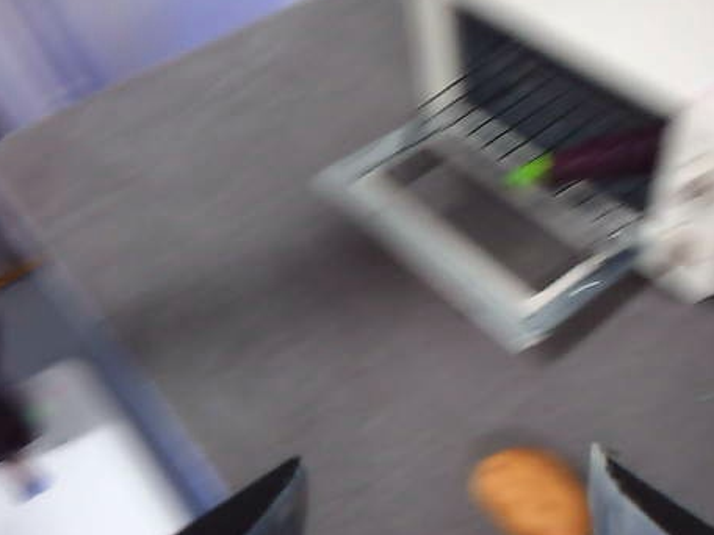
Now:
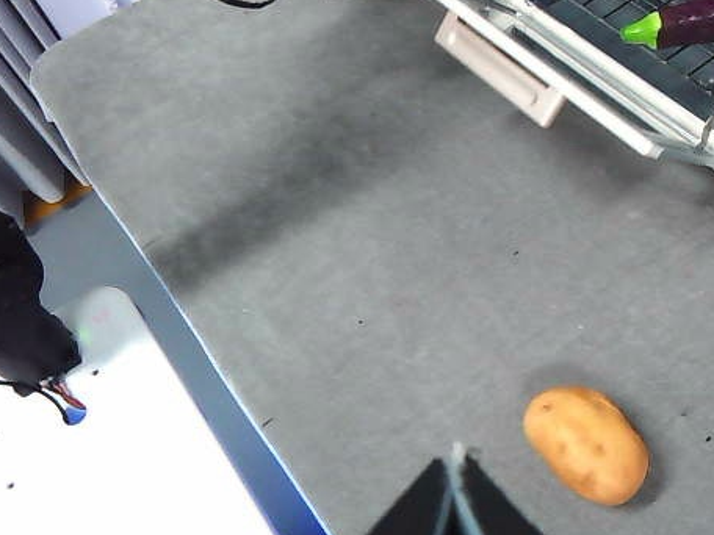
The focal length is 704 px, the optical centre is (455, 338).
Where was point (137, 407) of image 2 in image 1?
[95, 483]
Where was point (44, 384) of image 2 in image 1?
[0, 459]
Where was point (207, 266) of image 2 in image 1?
[167, 344]
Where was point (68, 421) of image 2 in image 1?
[25, 499]
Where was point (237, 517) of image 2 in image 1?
out of view
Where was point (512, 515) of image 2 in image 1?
on the gripper
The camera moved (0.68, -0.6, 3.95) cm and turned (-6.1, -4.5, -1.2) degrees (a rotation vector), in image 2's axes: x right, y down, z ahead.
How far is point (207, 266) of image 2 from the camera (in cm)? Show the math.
Same point in image 1: (167, 344)
Lens distortion: small
Corrected for the turn = (167, 344) rotated by (6.1, 4.5, 1.2) degrees = (229, 264)
Shift in x = 229 - 207 = 22 px
Pixels from centre = 229 - 455 = -226 px
Depth = (focal length · move right - pixels from centre · move ahead) / shift = (704 · 0.68 - (-226) · 3.95) / 22 = (478.72 - (-892.7)) / 22 = 1371.42 / 22 = 62.3 cm
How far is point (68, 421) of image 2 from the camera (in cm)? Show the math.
Same point in image 1: (25, 499)
Lens distortion: small
Corrected for the turn = (25, 499) rotated by (6.1, 4.5, 1.2) degrees = (102, 409)
Shift in x = 102 - 68 = 34 px
Pixels from centre = 102 - 455 = -353 px
Depth = (focal length · move right - pixels from centre · move ahead) / shift = (704 · 0.68 - (-353) · 3.95) / 34 = (478.72 - (-1394.35)) / 34 = 1873.07 / 34 = 55.1 cm
